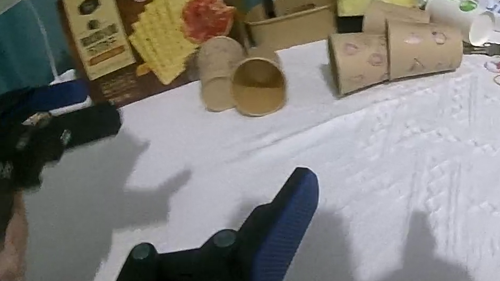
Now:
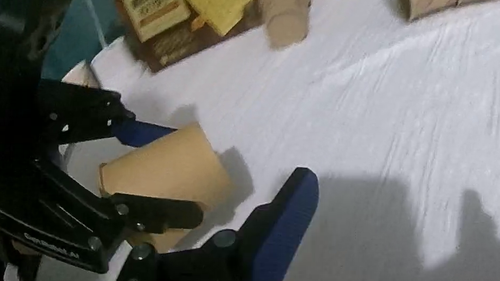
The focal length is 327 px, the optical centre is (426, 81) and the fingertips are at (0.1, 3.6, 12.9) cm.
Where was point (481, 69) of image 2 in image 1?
[404, 158]
